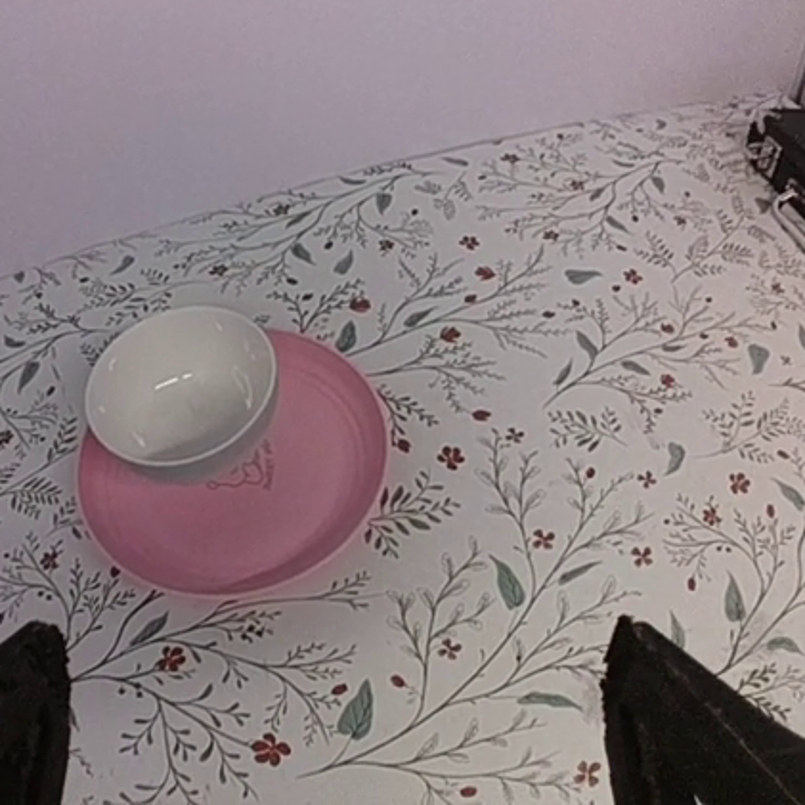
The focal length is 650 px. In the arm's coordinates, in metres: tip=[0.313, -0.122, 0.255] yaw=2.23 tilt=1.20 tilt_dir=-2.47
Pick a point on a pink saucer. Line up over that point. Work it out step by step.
Pink saucer: at (239, 532)
Spot straight below the gripper: (361, 780)
Offset right in the image ~ -0.070 m
Offset up in the image ~ 0.145 m
Image right, in the arm's axes = (cos(yaw), sin(yaw)) = (cos(2.23), sin(2.23)) = (-0.612, 0.790)
Image up, in the arm's axes = (-sin(yaw), cos(yaw)) = (-0.790, -0.612)
Move = offset right * image right + offset up * image up = -0.070 * (-0.612, 0.790) + 0.145 * (-0.790, -0.612) = (-0.072, -0.144) m
Target = tip + move = (0.313, -0.122) + (-0.072, -0.144) = (0.241, -0.266) m
Length of the move = sqrt((-0.072)**2 + (-0.144)**2) = 0.161 m
Lined up to begin with (within 0.02 m)? 0.161 >= 0.02, so no
